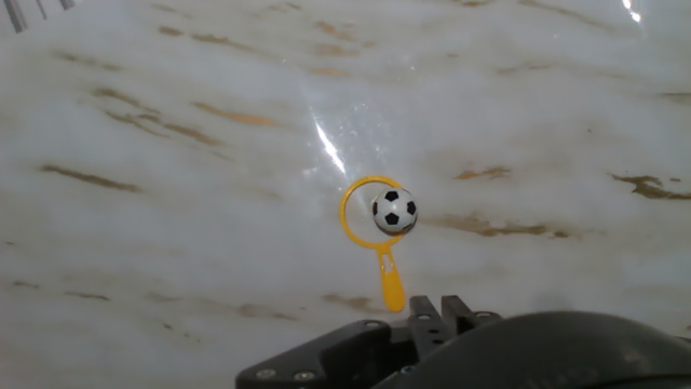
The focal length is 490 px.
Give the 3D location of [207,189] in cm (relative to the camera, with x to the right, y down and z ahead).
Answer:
(-12.0, -0.6, 40.7)

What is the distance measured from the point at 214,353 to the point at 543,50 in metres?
0.37

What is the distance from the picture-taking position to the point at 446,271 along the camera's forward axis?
39.9cm

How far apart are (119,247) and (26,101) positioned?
0.15 m

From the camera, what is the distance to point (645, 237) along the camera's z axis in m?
0.40

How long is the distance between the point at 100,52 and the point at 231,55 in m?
0.11

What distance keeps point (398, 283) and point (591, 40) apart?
258 mm

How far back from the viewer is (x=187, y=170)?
40.8 centimetres

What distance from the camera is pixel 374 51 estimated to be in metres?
0.41

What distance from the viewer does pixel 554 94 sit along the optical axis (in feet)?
1.33

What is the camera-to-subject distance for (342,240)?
15.79 inches

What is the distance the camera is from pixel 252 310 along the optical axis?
15.70 inches

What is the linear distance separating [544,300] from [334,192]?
0.19 m

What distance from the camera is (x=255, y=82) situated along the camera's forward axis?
1.353 ft

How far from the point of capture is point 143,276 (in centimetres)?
40.3

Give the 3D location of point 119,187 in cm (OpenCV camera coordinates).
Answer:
(-19.4, -0.7, 40.8)

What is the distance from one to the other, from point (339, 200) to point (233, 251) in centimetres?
9.7

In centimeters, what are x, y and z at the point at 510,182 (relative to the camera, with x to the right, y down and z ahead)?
(13.0, -1.2, 40.2)
